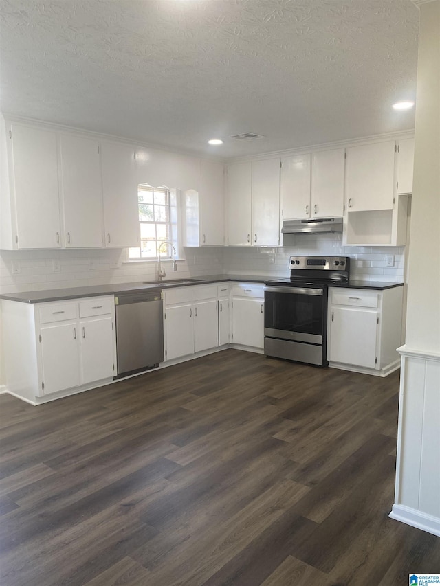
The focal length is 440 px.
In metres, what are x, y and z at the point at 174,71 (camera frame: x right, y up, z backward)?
(-0.29, 1.43, -2.79)

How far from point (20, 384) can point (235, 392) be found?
194cm

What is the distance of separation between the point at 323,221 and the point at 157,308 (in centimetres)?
213

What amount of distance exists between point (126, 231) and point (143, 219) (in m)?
0.63

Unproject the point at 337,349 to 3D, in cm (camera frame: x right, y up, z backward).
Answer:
(127, -61, -473)

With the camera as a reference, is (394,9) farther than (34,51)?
No

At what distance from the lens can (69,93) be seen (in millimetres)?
3205

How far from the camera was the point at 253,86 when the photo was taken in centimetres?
308

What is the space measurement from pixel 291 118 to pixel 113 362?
9.31ft

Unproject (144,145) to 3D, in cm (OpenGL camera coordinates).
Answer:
(-84, 164, -482)

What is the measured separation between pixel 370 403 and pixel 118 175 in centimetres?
334

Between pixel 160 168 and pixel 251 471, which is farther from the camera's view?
pixel 160 168

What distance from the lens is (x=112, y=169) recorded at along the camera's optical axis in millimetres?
4520

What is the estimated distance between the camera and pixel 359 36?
2355 millimetres

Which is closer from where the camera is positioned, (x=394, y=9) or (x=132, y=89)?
(x=394, y=9)

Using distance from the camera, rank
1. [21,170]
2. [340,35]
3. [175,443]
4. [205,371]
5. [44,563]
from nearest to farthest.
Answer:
[44,563] → [340,35] → [175,443] → [21,170] → [205,371]

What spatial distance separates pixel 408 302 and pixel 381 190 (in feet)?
9.16

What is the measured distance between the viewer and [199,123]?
4.02 meters

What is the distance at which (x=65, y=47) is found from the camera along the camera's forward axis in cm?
245

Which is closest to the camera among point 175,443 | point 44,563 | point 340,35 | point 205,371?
point 44,563

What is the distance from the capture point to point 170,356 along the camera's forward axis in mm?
4879

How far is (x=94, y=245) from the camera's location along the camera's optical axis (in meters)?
4.39

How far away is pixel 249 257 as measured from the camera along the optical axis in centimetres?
614
